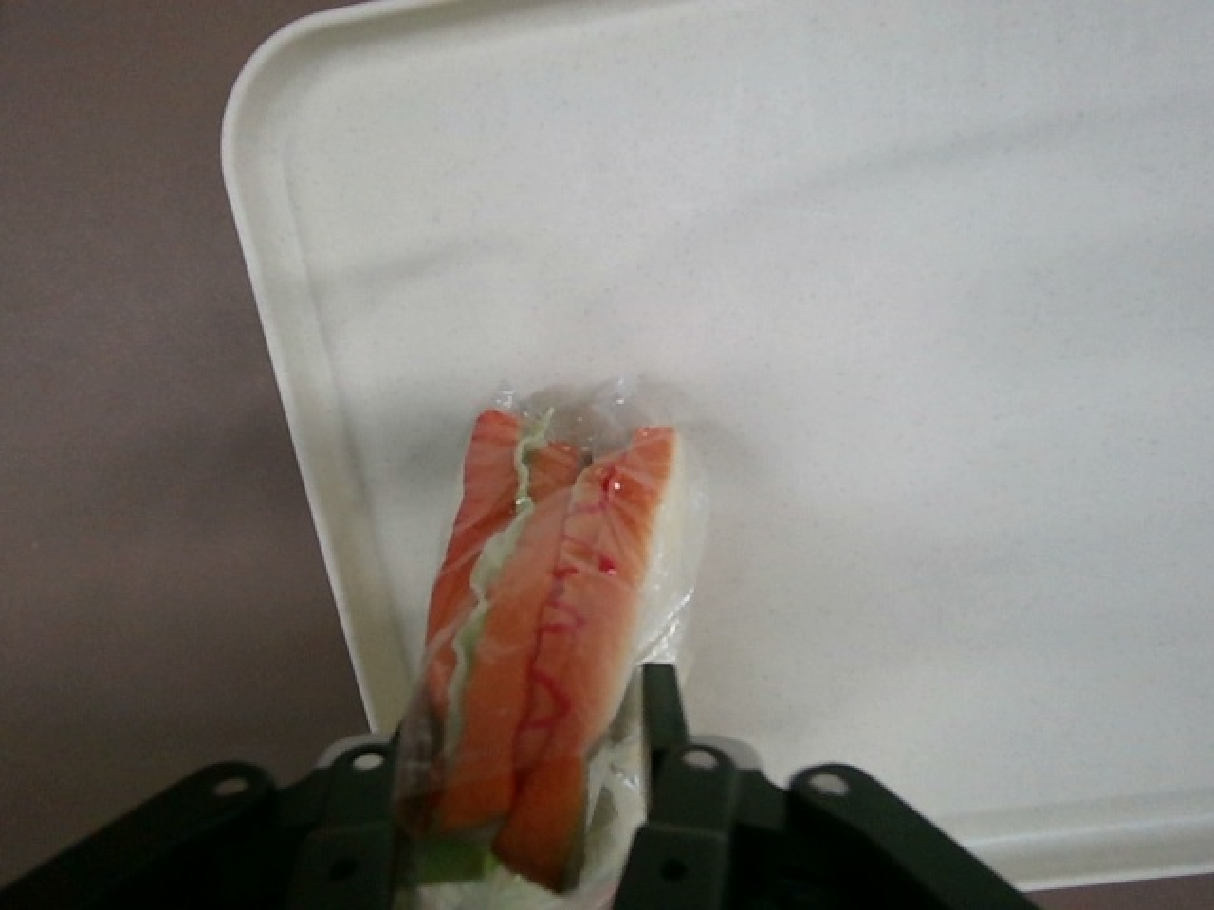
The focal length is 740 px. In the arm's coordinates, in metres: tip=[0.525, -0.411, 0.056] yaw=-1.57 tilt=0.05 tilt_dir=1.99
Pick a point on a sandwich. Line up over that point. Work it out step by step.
Sandwich: pixel (552, 607)
Where the gripper would land: (557, 700)
Offset right in the picture: about 0.001 m
Offset up in the picture: about 0.027 m
Picture right, in the arm's axes = (cos(yaw), sin(yaw)) = (cos(-1.57), sin(-1.57)) = (0.001, -1.000)
Picture up, in the arm's axes = (-sin(yaw), cos(yaw)) = (1.000, 0.001)
Move = offset right * picture right + offset up * picture up = 0.001 * (0.001, -1.000) + 0.027 * (1.000, 0.001) = (0.027, -0.001) m
Target = tip + move = (0.525, -0.411) + (0.027, -0.001) = (0.552, -0.412) m
Length of the move = sqrt(0.027^2 + (-0.001)^2) = 0.027 m
Lined up before moving (within 0.02 m)? 0.027 >= 0.02, so no
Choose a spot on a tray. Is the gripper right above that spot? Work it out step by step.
Tray: pixel (911, 380)
Where the gripper would land: (557, 700)
Offset right in the picture: about 0.091 m
Offset up in the picture: about 0.067 m
Picture right, in the arm's axes = (cos(yaw), sin(yaw)) = (cos(-1.57), sin(-1.57)) = (0.001, -1.000)
Picture up, in the arm's axes = (-sin(yaw), cos(yaw)) = (1.000, 0.001)
Move = offset right * picture right + offset up * picture up = 0.091 * (0.001, -1.000) + 0.067 * (1.000, 0.001) = (0.067, -0.091) m
Target = tip + move = (0.525, -0.411) + (0.067, -0.091) = (0.592, -0.502) m
Length of the move = sqrt(0.067^2 + (-0.091)^2) = 0.113 m
Lined up (within 0.02 m)? 0.113 >= 0.02, so no
